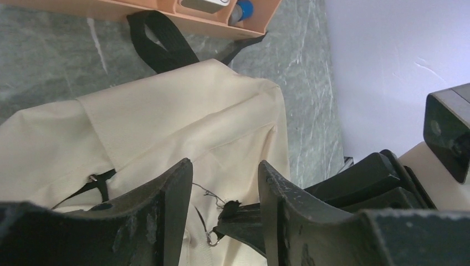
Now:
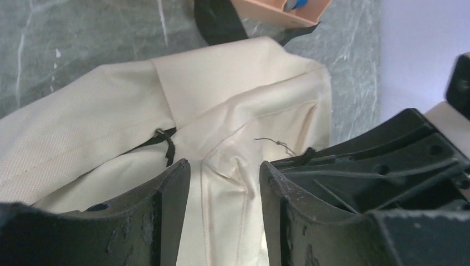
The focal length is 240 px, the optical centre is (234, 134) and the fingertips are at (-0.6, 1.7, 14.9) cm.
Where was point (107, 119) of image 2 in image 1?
[30, 173]
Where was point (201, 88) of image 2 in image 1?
[142, 123]
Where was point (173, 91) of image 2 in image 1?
[108, 131]
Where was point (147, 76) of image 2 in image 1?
[77, 117]
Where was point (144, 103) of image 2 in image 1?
[76, 148]
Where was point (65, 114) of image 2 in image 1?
out of view
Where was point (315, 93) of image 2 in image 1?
[271, 115]
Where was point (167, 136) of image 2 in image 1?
[99, 183]
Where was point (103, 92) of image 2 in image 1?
[24, 142]
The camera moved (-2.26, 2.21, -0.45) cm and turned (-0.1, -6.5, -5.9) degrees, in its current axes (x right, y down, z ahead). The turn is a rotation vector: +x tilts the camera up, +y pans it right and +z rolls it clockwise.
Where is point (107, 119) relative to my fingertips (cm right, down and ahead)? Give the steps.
Same point in image 1: (30, 173)
Lens distortion: small
Without the rotation = (30, 173) rotated by (0.1, 6.5, 5.9) degrees = (70, 151)
Disparity in x = 70 − 107 = -37 px
Pixels from centre = 70 − 234 = -164 px
Depth = (focal length × move right − pixels from centre × move ahead) / disparity = (240 × (-2.26) − (-164) × (-0.45)) / (-37) = (-542.4 − 73.8) / (-37) = -616.2 / (-37) = 16.7 cm
Right of the camera = (x − centre x) × depth / focal length = (107 − 234) × 16.7 / 240 = -8.8 cm
Down from the camera = (y − centre y) × depth / focal length = (119 − 134) × 16.7 / 240 = -1.0 cm
From the fingertips = (right, down, depth) − fingertips = (-8.8, -1.0, 16.7) − (-0.6, 1.7, 14.9) = (-8.2, -2.7, 1.8) cm
Between the fingers? no
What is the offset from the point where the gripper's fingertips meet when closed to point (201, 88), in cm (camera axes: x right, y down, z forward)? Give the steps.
Same point in image 1: (142, 123)
Lens distortion: small
Without the rotation = (142, 123) rotated by (0.1, 6.5, 5.9) degrees = (174, 115)
Disparity in x = 174 − 201 = -27 px
Pixels from centre = 174 − 234 = -60 px
Depth = (focal length × move right − pixels from centre × move ahead) / disparity = (240 × (-2.26) − (-60) × (-0.45)) / (-27) = (-542.4 − 27) / (-27) = -569.4 / (-27) = 21.1 cm
Right of the camera = (x − centre x) × depth / focal length = (201 − 234) × 21.1 / 240 = -2.9 cm
Down from the camera = (y − centre y) × depth / focal length = (88 − 134) × 21.1 / 240 = -4.0 cm
From the fingertips = (right, down, depth) − fingertips = (-2.9, -4.0, 21.1) − (-0.6, 1.7, 14.9) = (-2.3, -5.7, 6.2) cm
Between the fingers? no
